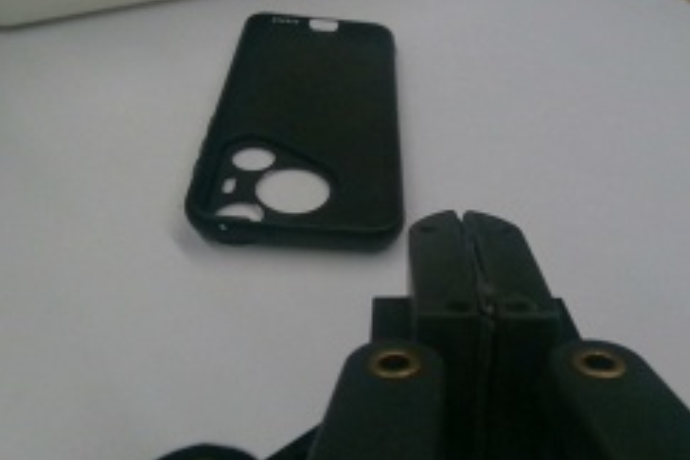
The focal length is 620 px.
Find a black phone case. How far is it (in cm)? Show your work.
Pixel: (305, 106)
Endpoints: (212, 126), (396, 136)
Size in the image = √((396 − 212)² + (136 − 126)²) = 184 px
Physical size ≈ 7.9 cm
Depth = focal length × physical size ÷ size in the image = 620 × 7.9 ÷ 184 = 26.6 cm
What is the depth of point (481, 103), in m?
0.308
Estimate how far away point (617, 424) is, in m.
0.059
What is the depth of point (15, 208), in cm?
22.0
